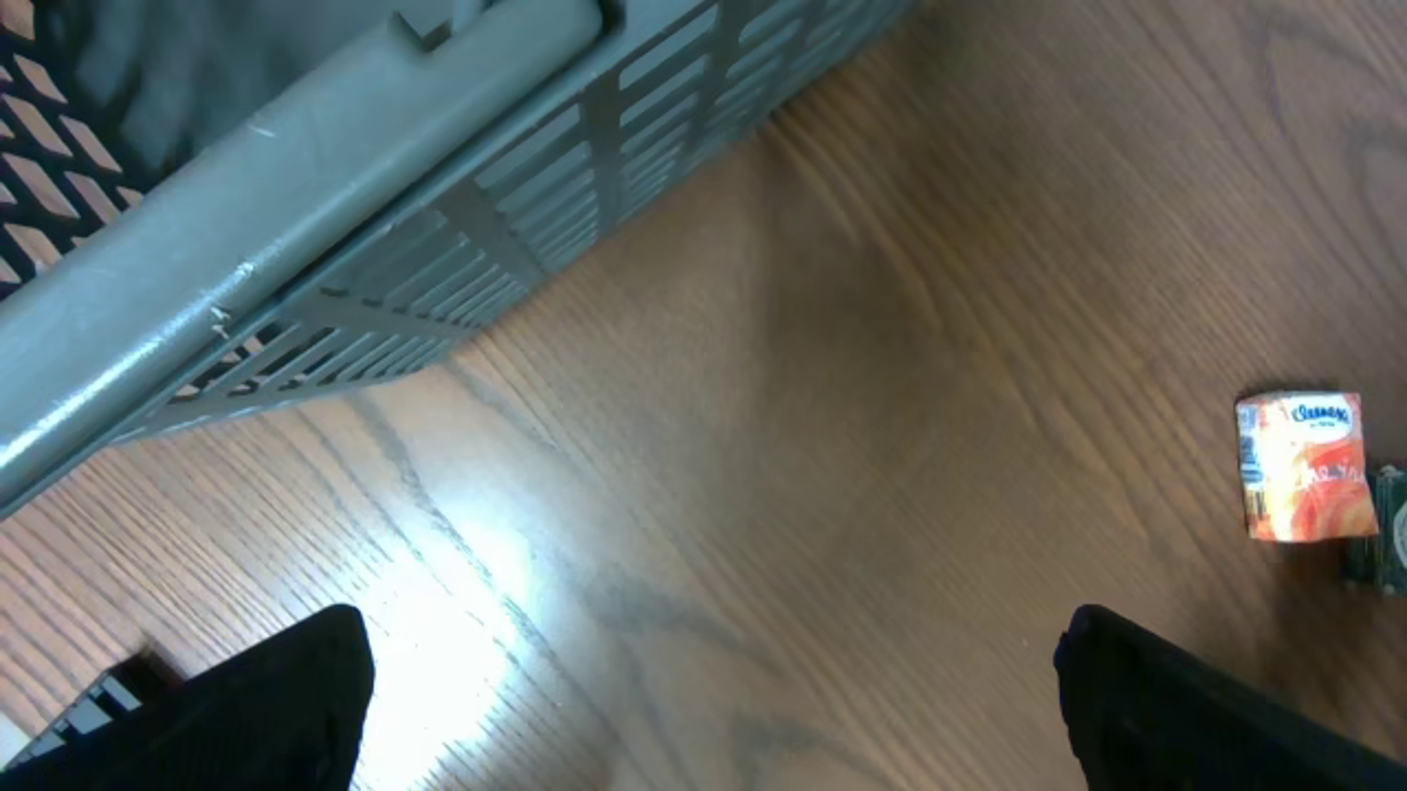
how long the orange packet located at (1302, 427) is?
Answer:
2.9 in
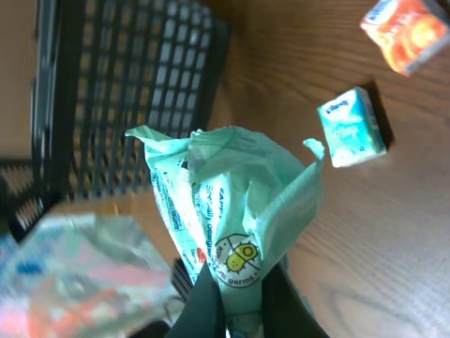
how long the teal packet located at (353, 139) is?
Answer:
2.9 in
